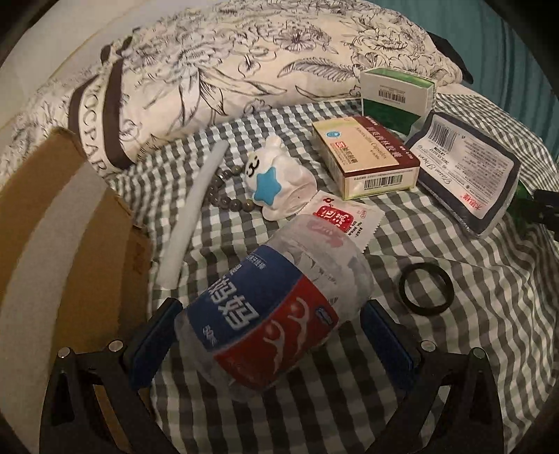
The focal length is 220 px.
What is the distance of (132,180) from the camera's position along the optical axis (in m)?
0.262

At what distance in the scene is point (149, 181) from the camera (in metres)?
0.251

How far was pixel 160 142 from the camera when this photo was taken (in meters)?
0.268

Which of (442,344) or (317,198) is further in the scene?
(317,198)

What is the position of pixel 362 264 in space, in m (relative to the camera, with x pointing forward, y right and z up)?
(0.090, 0.041, -0.011)

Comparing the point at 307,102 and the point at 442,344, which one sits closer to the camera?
the point at 442,344

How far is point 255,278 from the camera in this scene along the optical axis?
8.2cm

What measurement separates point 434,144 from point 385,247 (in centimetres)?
12.6

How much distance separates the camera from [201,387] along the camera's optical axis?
0.349ft

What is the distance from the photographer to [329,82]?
0.866 feet

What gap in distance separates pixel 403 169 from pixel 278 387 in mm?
179

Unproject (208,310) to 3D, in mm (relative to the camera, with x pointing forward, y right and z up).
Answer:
(78, -24, -28)

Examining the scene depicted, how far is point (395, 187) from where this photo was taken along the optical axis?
0.520 ft

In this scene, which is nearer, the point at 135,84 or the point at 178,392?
the point at 178,392

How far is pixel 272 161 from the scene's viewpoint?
15.2 centimetres

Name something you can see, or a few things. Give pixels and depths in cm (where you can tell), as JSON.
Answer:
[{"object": "red sachet", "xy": [340, 224]}, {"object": "cardboard box", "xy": [53, 251]}, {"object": "bead string", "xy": [223, 199]}, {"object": "crushed plastic bottle", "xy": [276, 304], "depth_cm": 7.4}, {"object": "black ring", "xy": [426, 285]}, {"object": "white strip", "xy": [190, 216], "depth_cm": 19.0}]

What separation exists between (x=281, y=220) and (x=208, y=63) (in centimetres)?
28.2

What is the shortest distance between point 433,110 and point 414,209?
0.112 m
